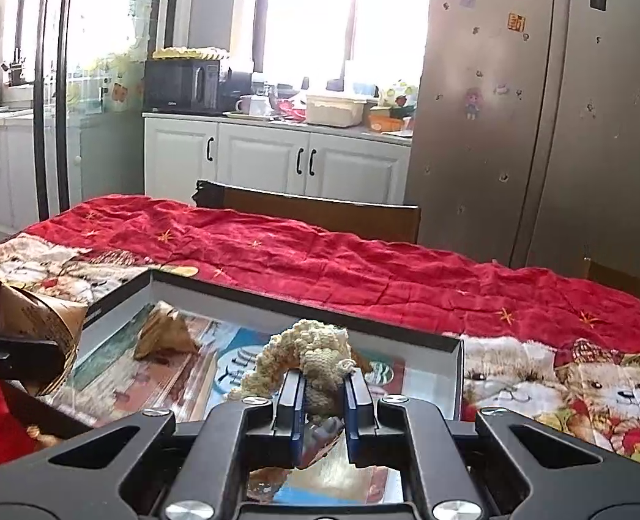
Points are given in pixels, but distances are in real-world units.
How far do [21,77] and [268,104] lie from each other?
2.444 metres

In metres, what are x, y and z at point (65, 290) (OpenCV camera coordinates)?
(-0.296, 0.035, 0.472)

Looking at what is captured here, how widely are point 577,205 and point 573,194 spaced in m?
0.040

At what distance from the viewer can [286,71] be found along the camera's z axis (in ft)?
7.627

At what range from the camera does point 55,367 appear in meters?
0.179

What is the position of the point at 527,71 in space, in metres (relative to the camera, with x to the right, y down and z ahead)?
(0.638, -0.588, 1.223)

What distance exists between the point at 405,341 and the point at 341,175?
1568 millimetres

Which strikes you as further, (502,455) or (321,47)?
(321,47)

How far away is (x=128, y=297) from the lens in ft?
1.406

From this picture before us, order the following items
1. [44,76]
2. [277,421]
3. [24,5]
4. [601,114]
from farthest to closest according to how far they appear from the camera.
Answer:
[24,5] > [44,76] > [601,114] > [277,421]

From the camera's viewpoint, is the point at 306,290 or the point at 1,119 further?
the point at 1,119

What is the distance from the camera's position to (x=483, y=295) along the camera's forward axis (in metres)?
0.561

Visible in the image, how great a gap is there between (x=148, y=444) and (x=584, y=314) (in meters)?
0.578

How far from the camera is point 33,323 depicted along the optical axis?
177mm

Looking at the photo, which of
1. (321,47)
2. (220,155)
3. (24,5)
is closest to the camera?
(220,155)

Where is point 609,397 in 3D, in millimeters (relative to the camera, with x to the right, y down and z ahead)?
(279, 132, 361)

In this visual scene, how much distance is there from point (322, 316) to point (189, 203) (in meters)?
1.935

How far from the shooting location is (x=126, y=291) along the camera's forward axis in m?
0.425

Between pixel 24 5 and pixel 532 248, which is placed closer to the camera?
pixel 532 248

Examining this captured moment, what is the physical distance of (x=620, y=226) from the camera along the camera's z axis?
49.83 inches

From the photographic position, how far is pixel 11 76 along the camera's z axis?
2.904 metres

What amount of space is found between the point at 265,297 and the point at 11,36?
13.216ft

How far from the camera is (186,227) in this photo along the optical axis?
677 mm
